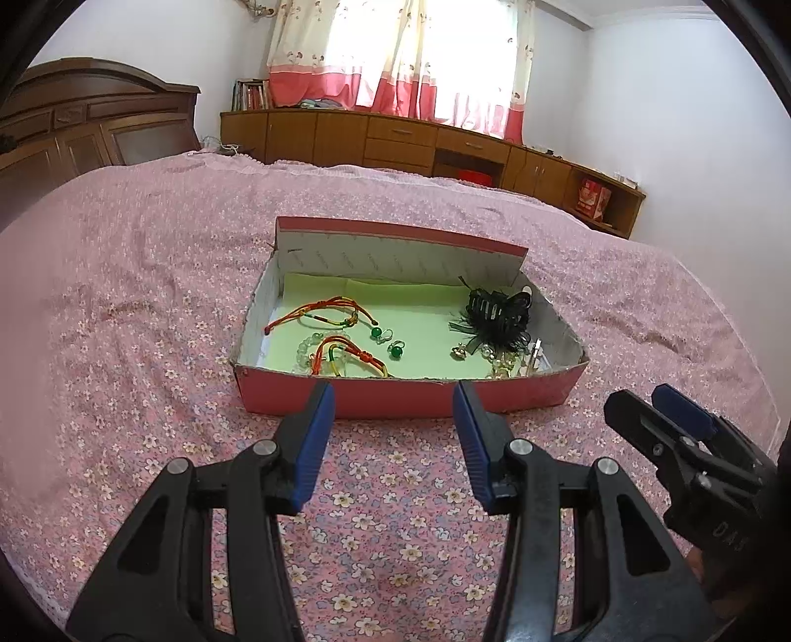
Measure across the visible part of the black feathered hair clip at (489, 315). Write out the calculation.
Real span ≈ 5.5 cm
Endpoints: (489, 292), (491, 347)
Span in the image = √((491 − 489)² + (347 − 292)²) = 55 px
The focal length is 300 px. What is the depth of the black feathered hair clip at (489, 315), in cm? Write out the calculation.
Distance from the camera = focal length × real span ÷ span in the image = 300 × 5.5 ÷ 55 = 30.0 cm
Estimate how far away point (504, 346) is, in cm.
28.7
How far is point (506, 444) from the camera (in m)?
0.07
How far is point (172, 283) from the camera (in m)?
0.29
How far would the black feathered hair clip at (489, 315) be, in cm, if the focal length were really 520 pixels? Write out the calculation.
Distance from the camera = focal length × real span ÷ span in the image = 520 × 5.5 ÷ 55 = 52.0 cm
